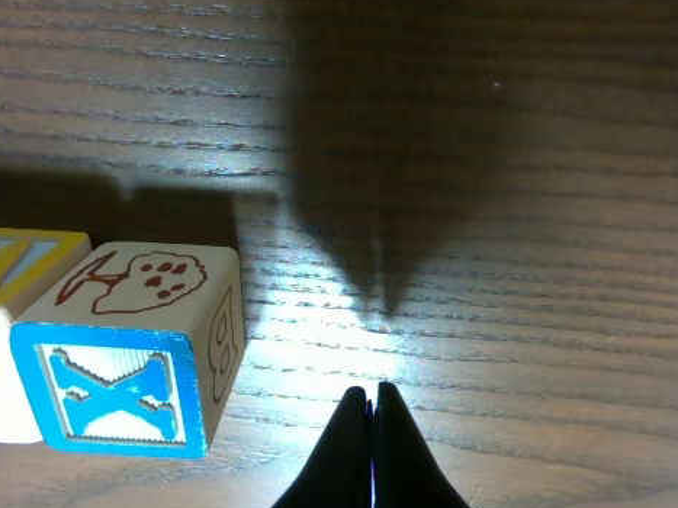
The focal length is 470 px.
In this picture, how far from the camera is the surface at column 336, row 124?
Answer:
8.9 centimetres
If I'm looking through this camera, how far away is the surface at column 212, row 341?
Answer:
8.6 centimetres
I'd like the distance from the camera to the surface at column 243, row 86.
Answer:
8.7 centimetres
